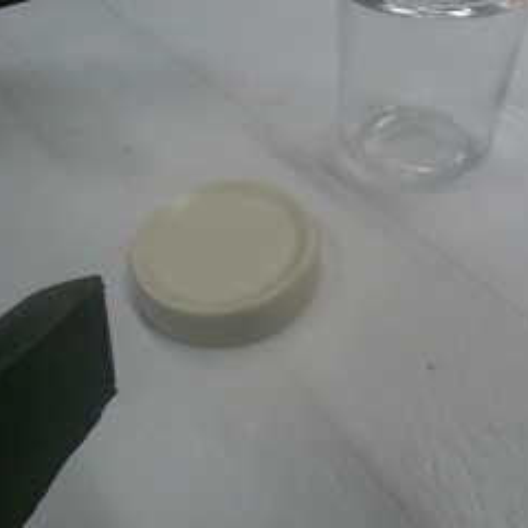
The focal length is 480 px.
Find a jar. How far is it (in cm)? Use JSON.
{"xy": [432, 84], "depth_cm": 22.0}
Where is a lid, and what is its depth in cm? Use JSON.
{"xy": [225, 262], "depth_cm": 20.1}
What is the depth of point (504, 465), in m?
0.161
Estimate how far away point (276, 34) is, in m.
0.383
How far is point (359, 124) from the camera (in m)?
0.251
